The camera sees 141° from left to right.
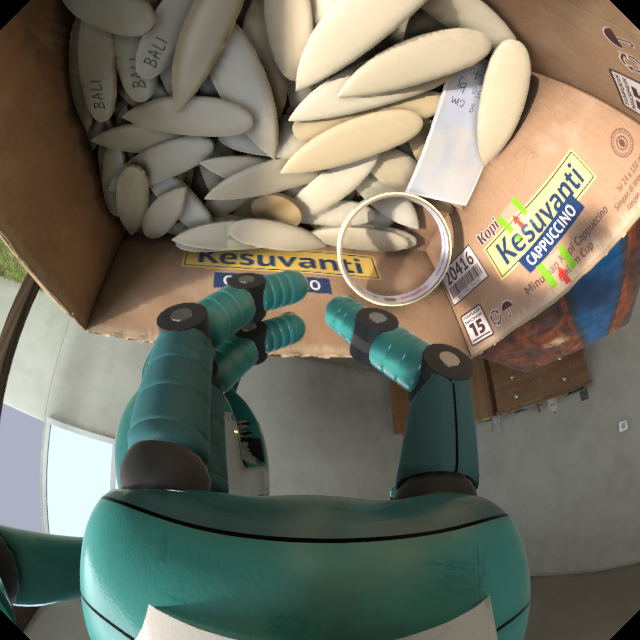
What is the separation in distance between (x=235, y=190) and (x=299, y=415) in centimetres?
246.9

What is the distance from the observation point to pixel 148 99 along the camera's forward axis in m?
0.085

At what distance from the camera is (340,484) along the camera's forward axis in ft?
7.455

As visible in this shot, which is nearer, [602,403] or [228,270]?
[228,270]

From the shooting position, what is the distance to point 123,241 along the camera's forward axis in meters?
0.184

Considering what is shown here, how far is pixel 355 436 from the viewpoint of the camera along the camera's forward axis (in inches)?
102.82

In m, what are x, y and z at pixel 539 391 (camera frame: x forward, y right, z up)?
(1.436, 1.678, -0.546)

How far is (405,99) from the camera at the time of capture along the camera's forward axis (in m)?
0.096

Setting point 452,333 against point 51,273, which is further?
point 452,333

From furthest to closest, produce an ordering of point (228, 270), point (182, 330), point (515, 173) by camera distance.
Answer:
point (228, 270) → point (515, 173) → point (182, 330)

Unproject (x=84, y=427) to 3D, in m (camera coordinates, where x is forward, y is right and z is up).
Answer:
(1.315, -1.843, -0.841)

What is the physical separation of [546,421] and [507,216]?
264.7cm

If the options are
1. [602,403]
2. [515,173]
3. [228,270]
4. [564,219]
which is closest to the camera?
[564,219]

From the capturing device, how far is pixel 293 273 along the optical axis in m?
0.112

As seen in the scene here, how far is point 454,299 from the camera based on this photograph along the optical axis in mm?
200

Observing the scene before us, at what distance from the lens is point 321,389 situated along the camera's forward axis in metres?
2.648

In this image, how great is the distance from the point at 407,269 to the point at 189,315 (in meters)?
0.185

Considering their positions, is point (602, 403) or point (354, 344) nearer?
point (354, 344)

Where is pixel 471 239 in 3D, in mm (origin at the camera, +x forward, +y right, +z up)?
(165, 113, 60)

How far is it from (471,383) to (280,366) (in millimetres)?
1819

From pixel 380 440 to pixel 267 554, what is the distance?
10.310 feet

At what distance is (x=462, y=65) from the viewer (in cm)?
6.7

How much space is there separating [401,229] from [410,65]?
136 mm
